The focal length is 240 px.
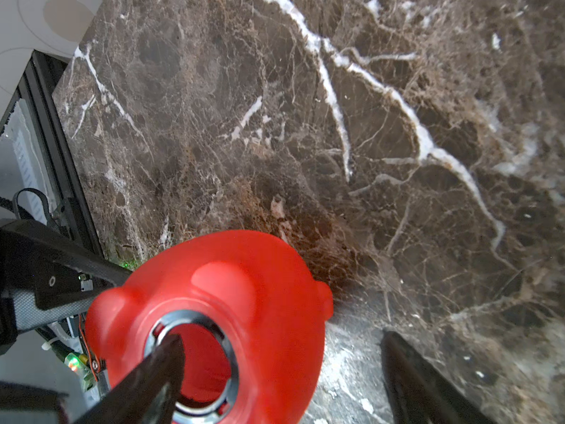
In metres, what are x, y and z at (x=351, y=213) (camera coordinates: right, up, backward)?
(0.046, -0.001, -0.158)

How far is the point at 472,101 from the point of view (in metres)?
0.13

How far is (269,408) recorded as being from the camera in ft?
0.30

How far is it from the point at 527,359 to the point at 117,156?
367 mm

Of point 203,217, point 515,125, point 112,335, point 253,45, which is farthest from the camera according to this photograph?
point 203,217

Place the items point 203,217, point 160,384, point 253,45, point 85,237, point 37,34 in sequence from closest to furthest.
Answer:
point 160,384, point 253,45, point 203,217, point 85,237, point 37,34

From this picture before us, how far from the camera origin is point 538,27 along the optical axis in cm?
11.6

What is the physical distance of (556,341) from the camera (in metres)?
0.12

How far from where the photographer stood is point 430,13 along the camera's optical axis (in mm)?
135

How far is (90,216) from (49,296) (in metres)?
0.17

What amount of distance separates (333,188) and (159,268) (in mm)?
113

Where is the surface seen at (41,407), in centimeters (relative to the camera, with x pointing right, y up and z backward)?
(-8.6, -6.5, -8.4)

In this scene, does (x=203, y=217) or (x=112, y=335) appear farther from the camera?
(x=203, y=217)

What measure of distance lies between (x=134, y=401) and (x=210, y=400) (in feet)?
0.13

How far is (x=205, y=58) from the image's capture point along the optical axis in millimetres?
205

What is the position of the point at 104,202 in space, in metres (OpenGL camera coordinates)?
(-0.212, 0.011, -0.281)

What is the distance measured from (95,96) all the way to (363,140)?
31.3 centimetres

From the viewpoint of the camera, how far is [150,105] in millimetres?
239

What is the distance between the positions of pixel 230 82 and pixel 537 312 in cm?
23.8

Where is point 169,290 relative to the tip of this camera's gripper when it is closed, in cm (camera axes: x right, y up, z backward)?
(-4.7, 2.0, -0.2)

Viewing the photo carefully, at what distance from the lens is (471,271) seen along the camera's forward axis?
13.2 centimetres

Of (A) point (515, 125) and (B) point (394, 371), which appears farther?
(A) point (515, 125)

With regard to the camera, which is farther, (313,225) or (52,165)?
(52,165)

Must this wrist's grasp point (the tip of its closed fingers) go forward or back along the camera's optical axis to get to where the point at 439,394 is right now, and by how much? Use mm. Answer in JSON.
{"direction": "back", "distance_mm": 31}

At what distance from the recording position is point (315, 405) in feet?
0.57

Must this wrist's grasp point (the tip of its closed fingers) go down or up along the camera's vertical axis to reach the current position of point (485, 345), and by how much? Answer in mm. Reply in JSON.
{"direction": "down", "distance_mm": 18}

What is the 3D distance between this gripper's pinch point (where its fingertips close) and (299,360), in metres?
0.01
